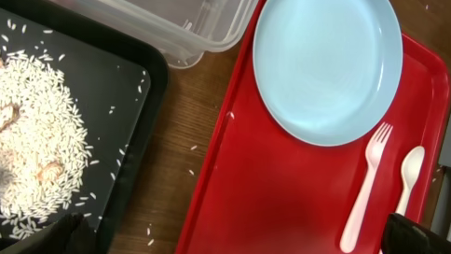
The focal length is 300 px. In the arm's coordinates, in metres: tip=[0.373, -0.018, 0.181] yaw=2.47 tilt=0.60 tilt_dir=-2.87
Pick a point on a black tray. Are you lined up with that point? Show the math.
Black tray: pixel (112, 63)
Where the gripper would land, going straight down: (158, 162)
Gap right in the image ≈ -0.040 m
Gap up in the image ≈ 0.084 m
Image right, in the arm's axes = (cos(yaw), sin(yaw)) = (cos(2.47), sin(2.47)) = (-0.783, 0.622)
Image up, in the arm's axes = (-sin(yaw), cos(yaw)) = (-0.622, -0.783)
Move = gap right * image right + gap up * image up = -0.040 * (-0.783, 0.622) + 0.084 * (-0.622, -0.783) = (-0.021, -0.091) m
Target = tip + move = (0.373, -0.018) + (-0.021, -0.091) = (0.352, -0.109) m
Distance to move = sqrt((-0.021)^2 + (-0.091)^2) = 0.093 m
Lined up (within 0.02 m)? 0.093 >= 0.02, so no
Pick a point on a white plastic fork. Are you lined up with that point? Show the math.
White plastic fork: pixel (377, 143)
Where the gripper would land, going straight down: (158, 162)
Gap right in the image ≈ 0.256 m
Gap up in the image ≈ 0.013 m
Image right, in the arm's axes = (cos(yaw), sin(yaw)) = (cos(2.47), sin(2.47)) = (-0.783, 0.622)
Image up, in the arm's axes = (-sin(yaw), cos(yaw)) = (-0.622, -0.783)
Move = gap right * image right + gap up * image up = 0.256 * (-0.783, 0.622) + 0.013 * (-0.622, -0.783) = (-0.209, 0.149) m
Target = tip + move = (0.373, -0.018) + (-0.209, 0.149) = (0.164, 0.131) m
Distance to move = sqrt((-0.209)^2 + 0.149^2) = 0.257 m
Lined up (within 0.02 m)? 0.257 >= 0.02, so no
